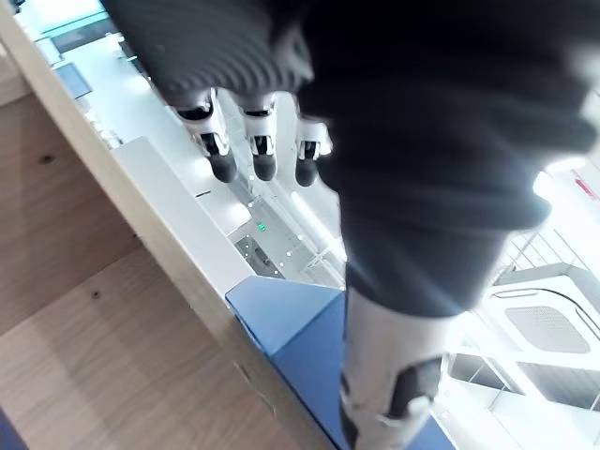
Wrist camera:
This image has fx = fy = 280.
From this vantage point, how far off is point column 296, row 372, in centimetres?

10.9

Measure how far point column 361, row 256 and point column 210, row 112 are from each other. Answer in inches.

4.2

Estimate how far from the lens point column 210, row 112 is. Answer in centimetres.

13.3

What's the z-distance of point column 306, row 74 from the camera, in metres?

0.061

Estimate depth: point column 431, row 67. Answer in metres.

0.043

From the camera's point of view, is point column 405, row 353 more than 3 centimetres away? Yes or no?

Yes.

